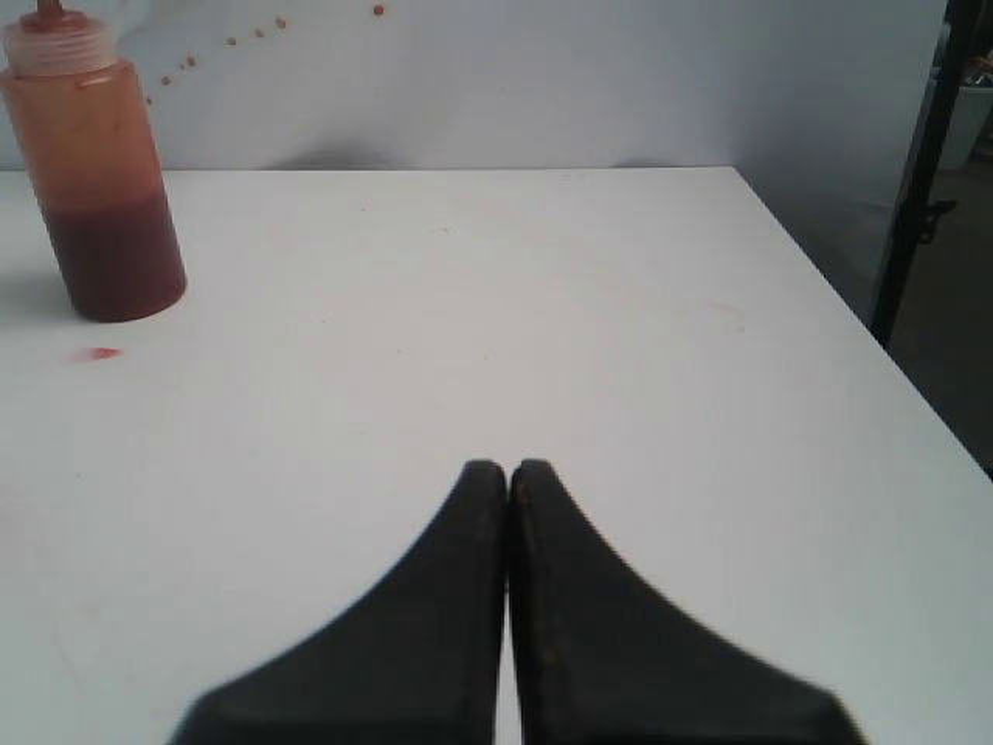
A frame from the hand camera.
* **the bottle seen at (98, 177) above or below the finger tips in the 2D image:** above
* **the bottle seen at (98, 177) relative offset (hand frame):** 0.20 meters left; 0.01 meters up; 0.31 meters forward
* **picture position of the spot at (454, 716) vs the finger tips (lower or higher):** lower
